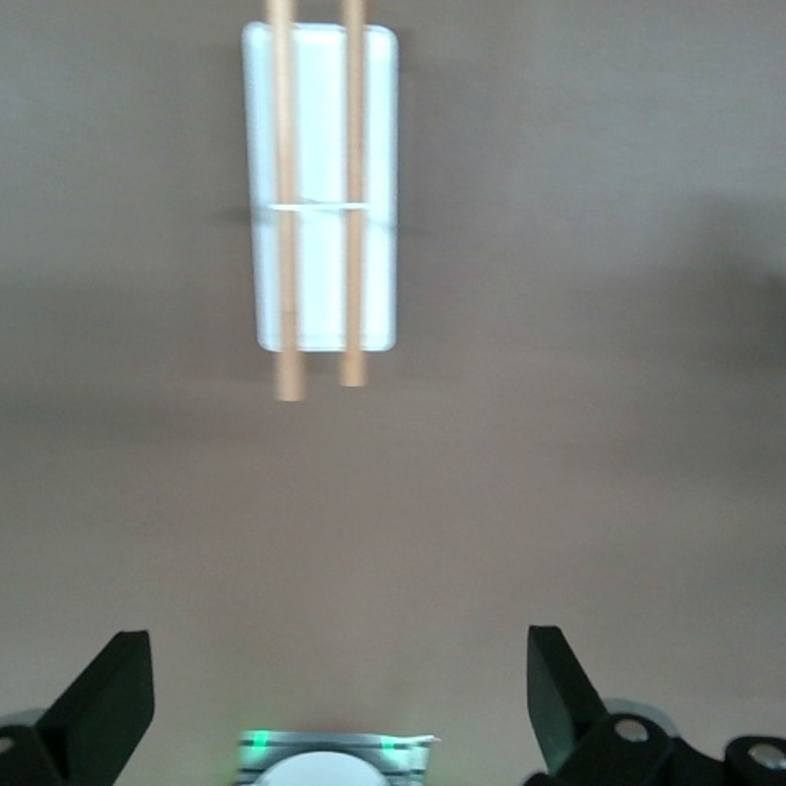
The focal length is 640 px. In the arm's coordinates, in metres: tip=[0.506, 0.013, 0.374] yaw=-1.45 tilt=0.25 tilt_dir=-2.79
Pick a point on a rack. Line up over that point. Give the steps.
Rack: pixel (321, 190)
Spot straight below the gripper: (342, 359)
Error right in the image ~ -0.011 m
Error up in the image ~ 0.107 m
Image right, in the arm's axes = (cos(yaw), sin(yaw)) = (cos(-1.45), sin(-1.45)) = (0.121, -0.993)
Image up, in the arm's axes = (-sin(yaw), cos(yaw)) = (0.993, 0.121)
Move = error right * image right + error up * image up = -0.011 * (0.121, -0.993) + 0.107 * (0.993, 0.121) = (0.105, 0.024) m
Target = tip + move = (0.506, 0.013) + (0.105, 0.024) = (0.611, 0.037) m
Distance to move = sqrt(0.105**2 + 0.024**2) = 0.108 m
Lined up before moving (within 0.02 m)? 0.108 >= 0.02, so no
